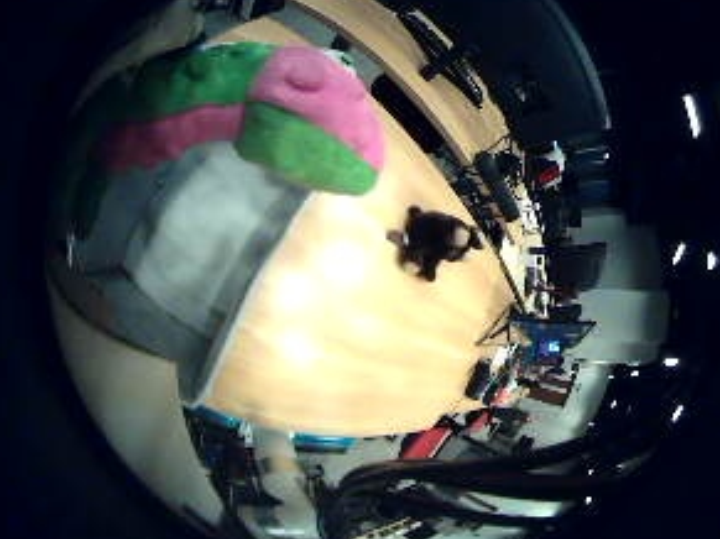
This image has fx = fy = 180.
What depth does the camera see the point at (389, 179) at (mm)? 382
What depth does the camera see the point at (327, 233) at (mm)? 337
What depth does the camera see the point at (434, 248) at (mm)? 405
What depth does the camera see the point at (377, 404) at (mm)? 442
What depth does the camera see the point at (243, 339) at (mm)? 290
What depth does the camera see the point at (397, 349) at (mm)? 447
